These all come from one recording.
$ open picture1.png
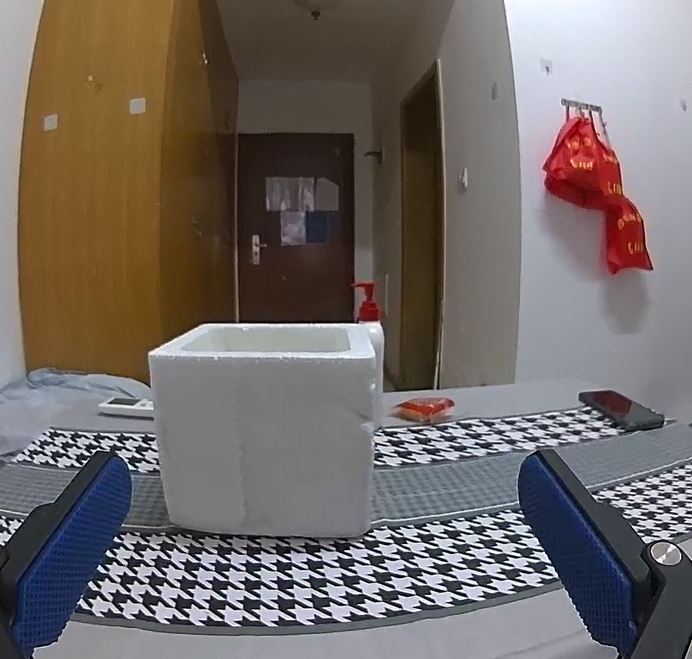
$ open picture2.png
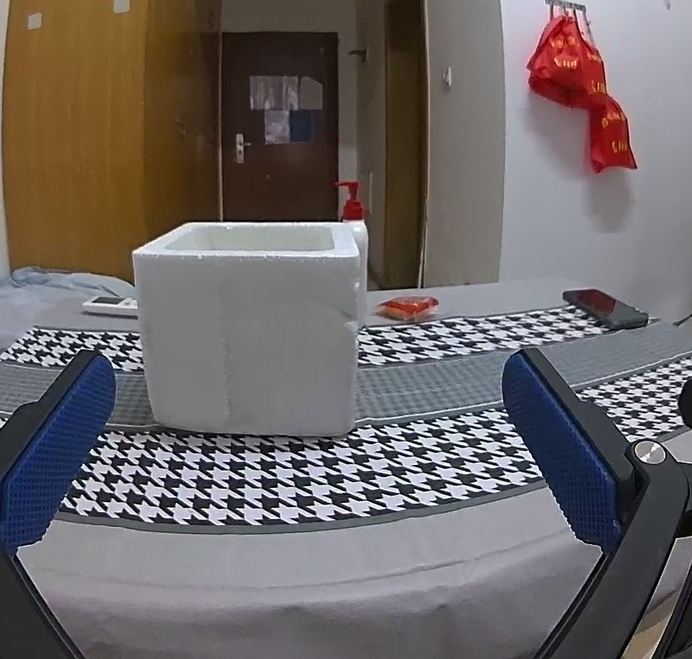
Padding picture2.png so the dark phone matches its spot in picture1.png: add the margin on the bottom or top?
Top.
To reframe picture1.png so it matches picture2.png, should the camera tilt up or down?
Down.
